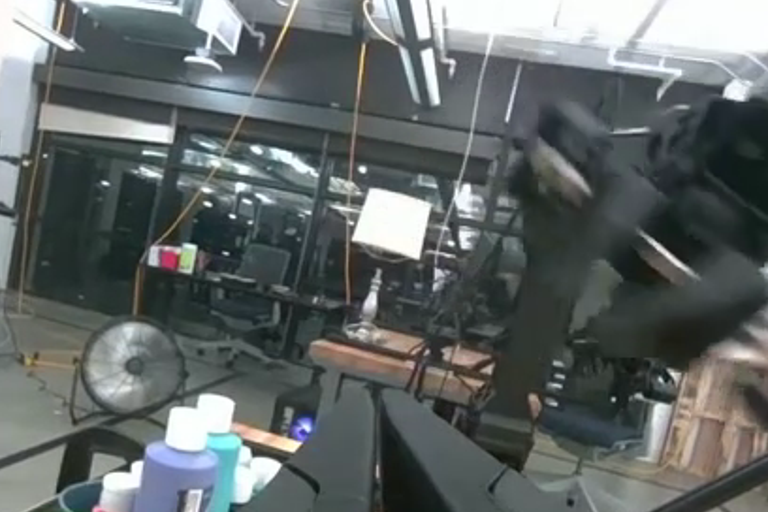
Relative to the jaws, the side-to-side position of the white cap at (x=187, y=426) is 4.3 in left.
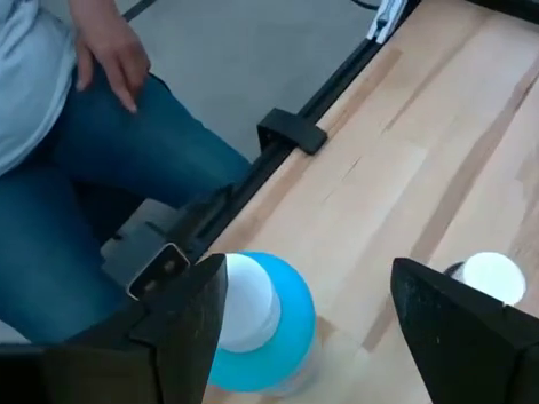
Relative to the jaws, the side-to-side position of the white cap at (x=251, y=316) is 0.7 in left.
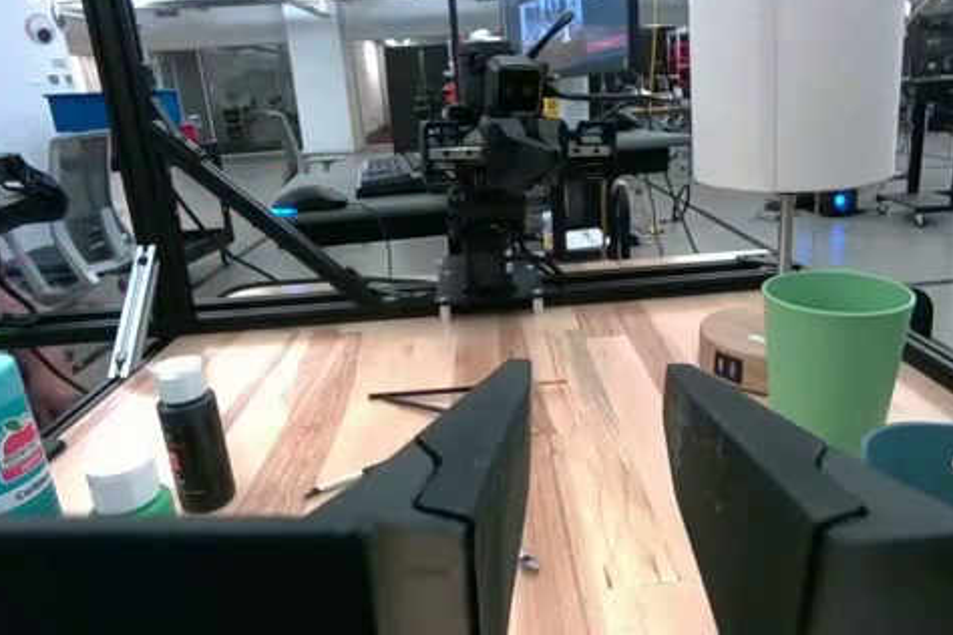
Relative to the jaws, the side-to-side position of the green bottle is 7.7 in left.
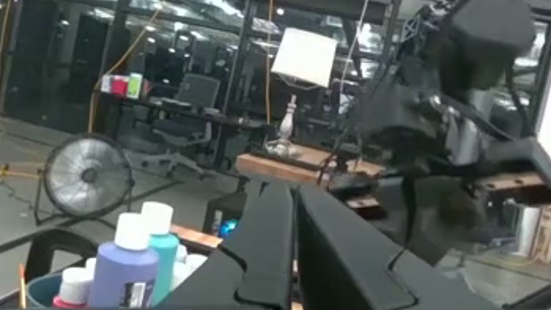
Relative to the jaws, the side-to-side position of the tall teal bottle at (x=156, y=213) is 4.0 in left.
